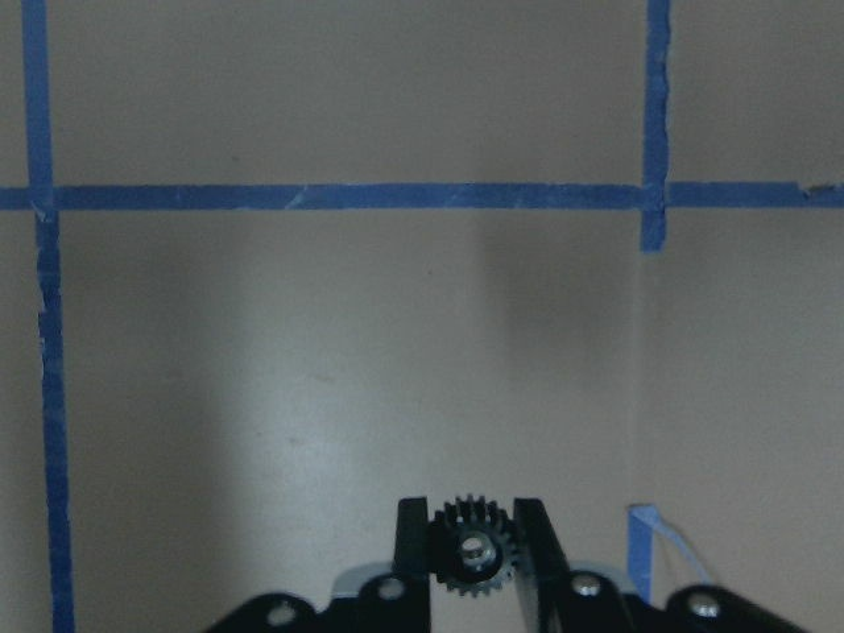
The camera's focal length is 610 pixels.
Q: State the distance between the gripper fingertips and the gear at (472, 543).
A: 6 millimeters.
